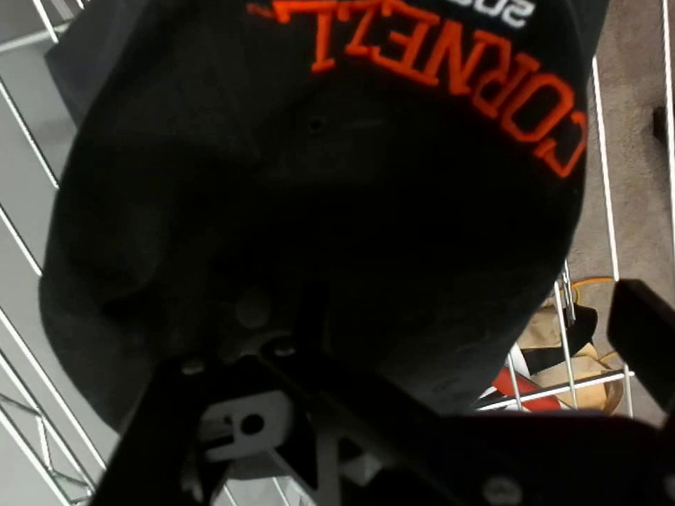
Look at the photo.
Q: Let me know the depth of pixel <548, 153>. I need it in centimeters. Tell me briefly.
A: About 14.6 centimeters from the camera.
Q: What's the z-distance of pixel <636, 161> from the camera (centimeters)? Tell me briefly.
A: Looks like 115.9 centimeters.
Q: Verify: pixel <7, 353> has smaller depth from the camera than pixel <147, 30>. (yes/no)
A: no
Q: Give the depth of pixel <508, 101> relative to the camera. I need it in centimeters. Answer in a sentence.
A: It's 14.3 centimeters away.
Q: Tell me how far into the scene pixel <648, 169> sits, measured from the camera. I need it in centimeters. Tell me briefly.
A: 116.3 centimeters, roughly.
Q: What depth does the camera see pixel <311, 34> at (centimeters)? Tell me briefly.
A: Maybe 14.1 centimeters.
